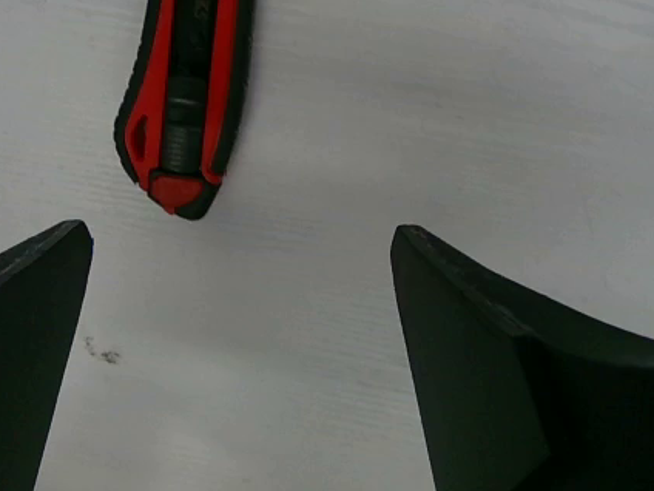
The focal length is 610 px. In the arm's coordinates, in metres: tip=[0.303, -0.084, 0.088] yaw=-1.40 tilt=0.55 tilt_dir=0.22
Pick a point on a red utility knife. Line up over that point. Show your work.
Red utility knife: at (182, 104)
Where the gripper would land: (251, 153)
Error right in the picture: about -0.021 m
Error up in the picture: about 0.021 m
Picture right, in the arm's axes = (cos(yaw), sin(yaw)) = (cos(-1.40), sin(-1.40)) = (0.170, -0.985)
Picture up, in the arm's axes = (-sin(yaw), cos(yaw)) = (0.985, 0.170)
Move = error right * picture right + error up * picture up = -0.021 * (0.170, -0.985) + 0.021 * (0.985, 0.170) = (0.017, 0.024) m
Target = tip + move = (0.303, -0.084) + (0.017, 0.024) = (0.320, -0.060) m
Distance to move = sqrt(0.017^2 + 0.024^2) = 0.029 m
Lined up before moving (within 0.02 m)? 0.029 >= 0.02, so no
